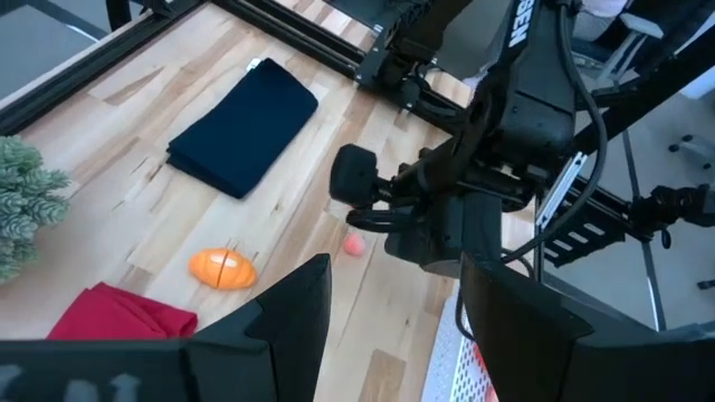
> How far is pixel x=676, y=60 from where the picture was taken? (Unit: cm) Leave out the unit.
49.9
> From the camera, how far is pixel x=336, y=88? (Unit: cm) Leave out the unit.
67.1
> Let me know how far beyond pixel x=256, y=306 pixel x=348, y=54 sits along the viewing direction. (Unit: cm) Leave out the unit.
64.3
> Along the viewing direction, how far away is pixel x=544, y=342? (Unit: cm) Leave out the unit.
6.4
> Estimate, in the real 3D scene, the distance from pixel x=348, y=54 to pixel x=336, y=88. (Unit: cm) Leave out the unit.
9.5
> Range to pixel x=206, y=193? (Unit: cm) Leave out the unit.
47.2
> At what distance from the camera does pixel x=132, y=91 appear? (Unit: cm) Leave out the unit.
50.9
> What's the straight distance from pixel x=132, y=91 over to pixel x=206, y=193? (Unit: cm) Leave out the unit.
19.5
